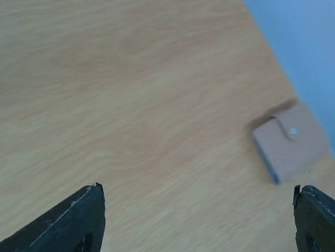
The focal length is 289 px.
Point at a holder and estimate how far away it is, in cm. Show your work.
Location: (289, 140)
Endpoints: (273, 113), (305, 168)
Span in the image = sqrt((305 - 273)**2 + (168 - 113)**2) = 64 px
True span ~ 8.3 cm
Distance from the camera = focal length * true span / span in the image = 289 * 8.3 / 64 = 37.5 cm
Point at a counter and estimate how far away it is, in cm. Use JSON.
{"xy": [111, 36], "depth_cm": 33.6}
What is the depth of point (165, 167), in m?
0.317
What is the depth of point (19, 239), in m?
0.061
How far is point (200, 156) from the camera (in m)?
0.337
